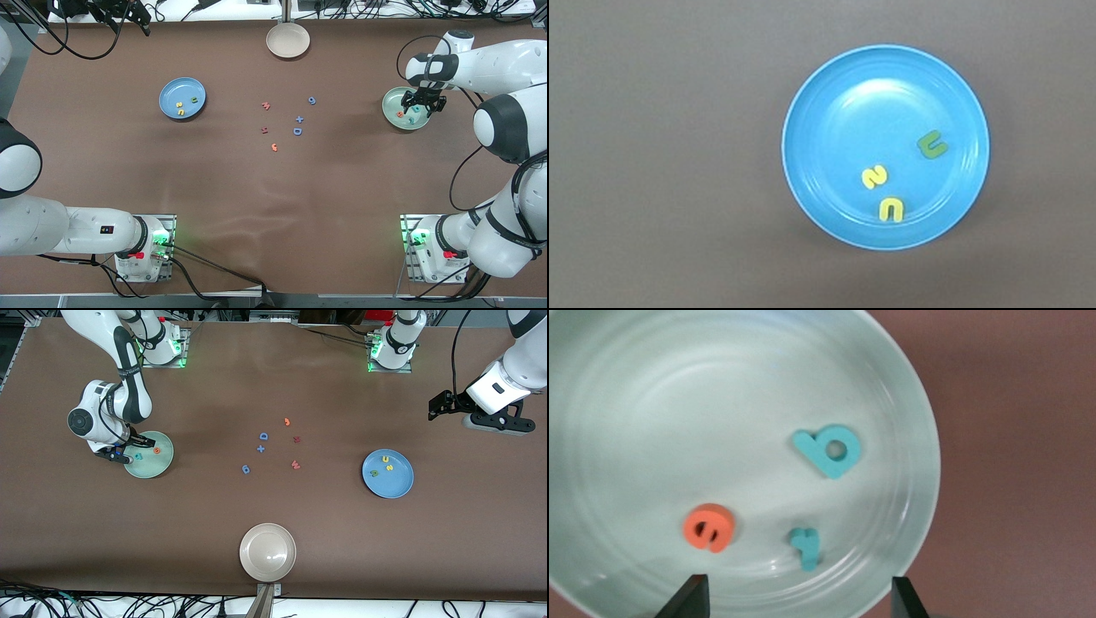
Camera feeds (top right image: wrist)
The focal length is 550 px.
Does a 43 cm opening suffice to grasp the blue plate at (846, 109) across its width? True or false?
true
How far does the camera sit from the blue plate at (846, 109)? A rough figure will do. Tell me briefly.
The distance between the lens and the blue plate at (846, 109) is 21 in.
